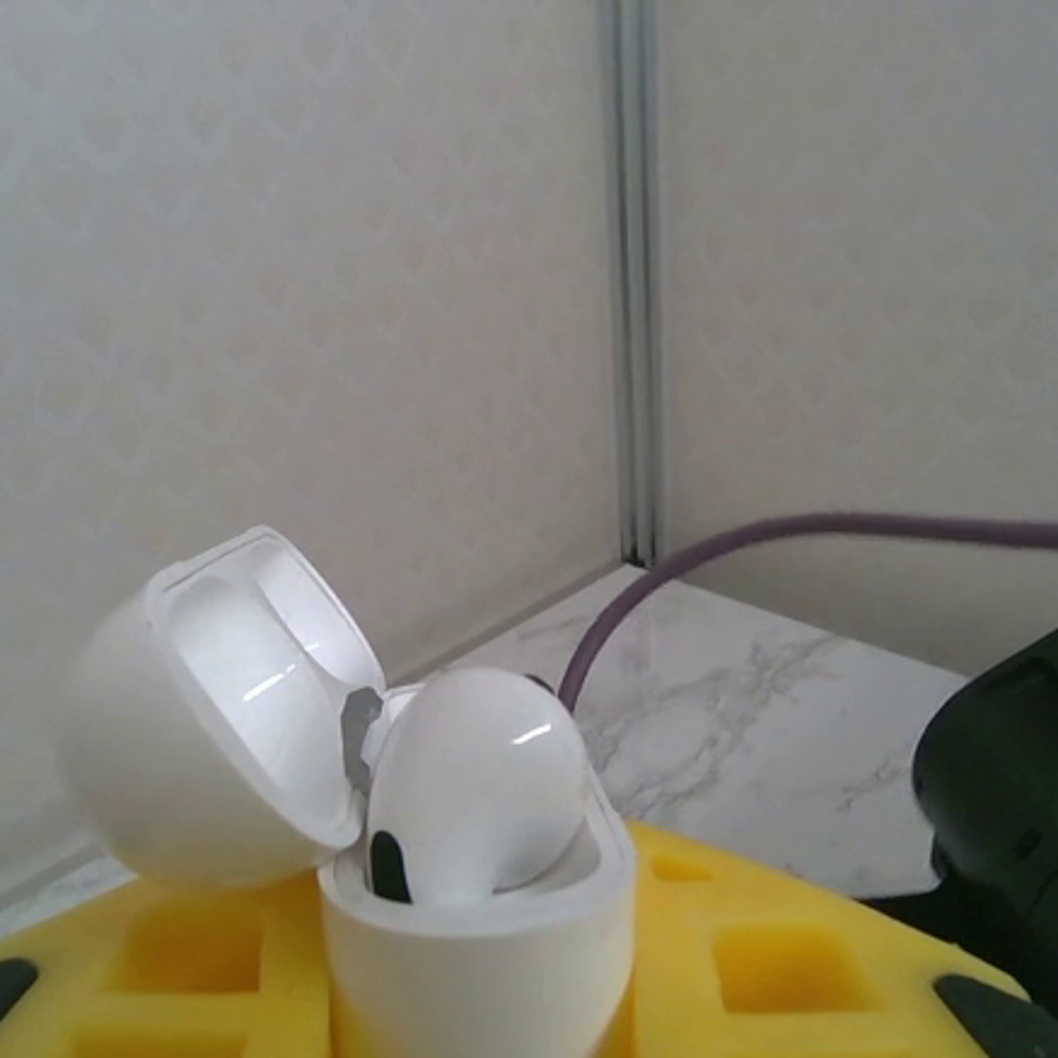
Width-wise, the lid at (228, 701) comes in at 0.027 m.
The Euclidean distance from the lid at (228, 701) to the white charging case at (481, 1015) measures 0.026 m.
